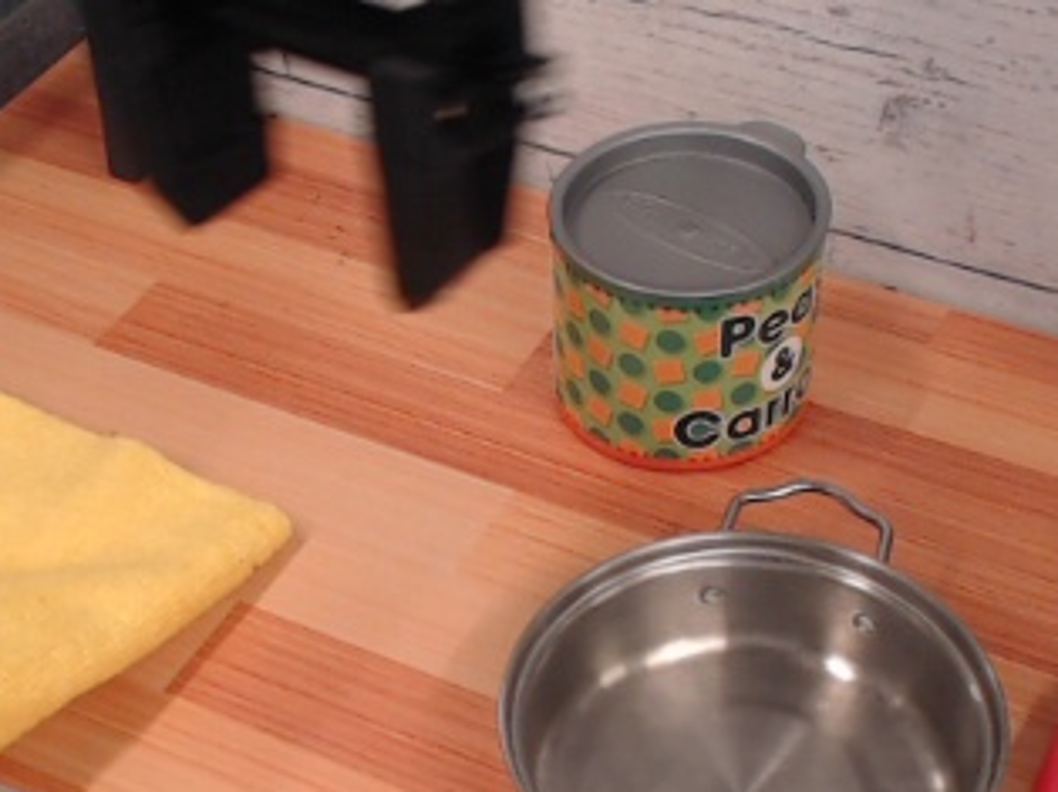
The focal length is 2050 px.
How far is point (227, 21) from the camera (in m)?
0.35
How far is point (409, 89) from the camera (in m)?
0.32
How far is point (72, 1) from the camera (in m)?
0.36
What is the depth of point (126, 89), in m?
0.36
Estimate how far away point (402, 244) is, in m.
0.35
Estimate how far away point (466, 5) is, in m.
0.33
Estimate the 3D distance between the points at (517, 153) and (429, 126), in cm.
3.0
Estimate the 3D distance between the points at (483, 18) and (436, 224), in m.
0.04
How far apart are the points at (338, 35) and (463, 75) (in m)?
0.03
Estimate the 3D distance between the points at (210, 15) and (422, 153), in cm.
5.4
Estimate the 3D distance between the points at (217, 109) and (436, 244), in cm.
6.7
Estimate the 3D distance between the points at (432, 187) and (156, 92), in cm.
6.7
